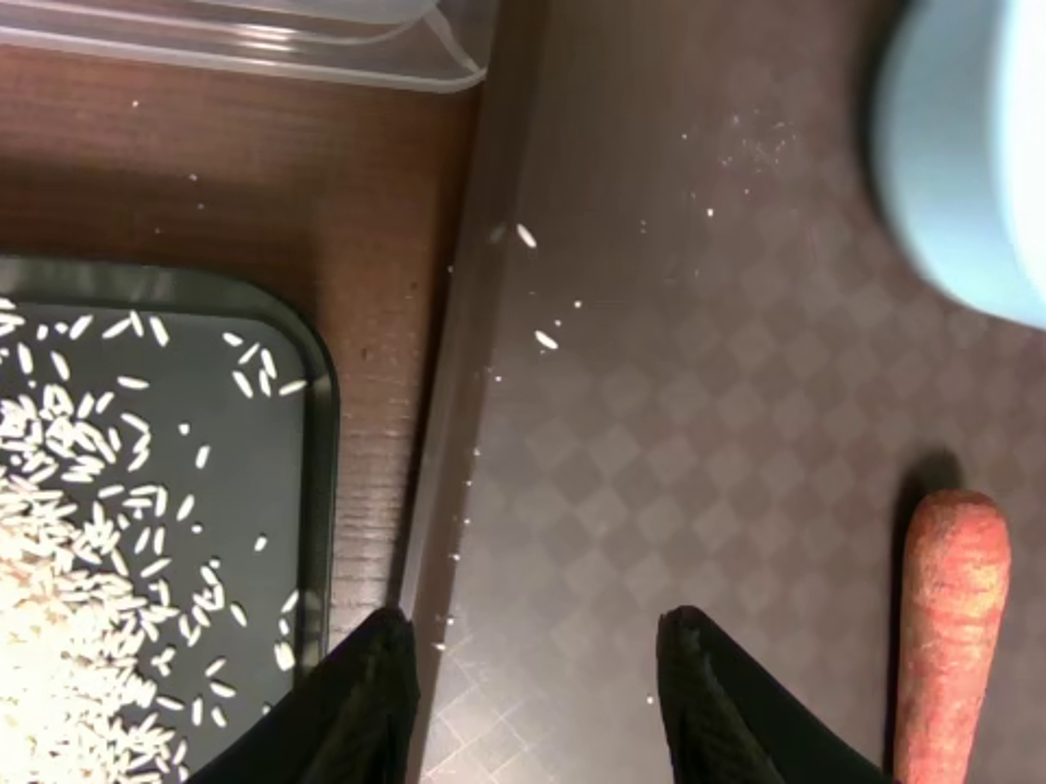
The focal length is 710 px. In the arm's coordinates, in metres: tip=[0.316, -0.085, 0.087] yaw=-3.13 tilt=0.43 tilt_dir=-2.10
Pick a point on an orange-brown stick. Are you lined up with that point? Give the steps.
Orange-brown stick: pixel (957, 536)
Going straight down, the gripper lands at: (444, 491)
Offset right in the picture ~ 0.146 m
Offset up in the picture ~ -0.016 m
Picture right, in the arm's axes = (cos(yaw), sin(yaw)) = (cos(-3.13), sin(-3.13)) = (-1.000, -0.012)
Picture up, in the arm's axes = (-sin(yaw), cos(yaw)) = (0.012, -1.000)
Move = offset right * picture right + offset up * picture up = 0.146 * (-1.000, -0.012) + (-0.016) * (0.012, -1.000) = (-0.146, 0.014) m
Goal = tip + move = (0.316, -0.085) + (-0.146, 0.014) = (0.170, -0.071) m
Distance to move = sqrt((-0.146)**2 + 0.014**2) = 0.147 m
Lined up (within 0.02 m)? 0.147 >= 0.02, so no
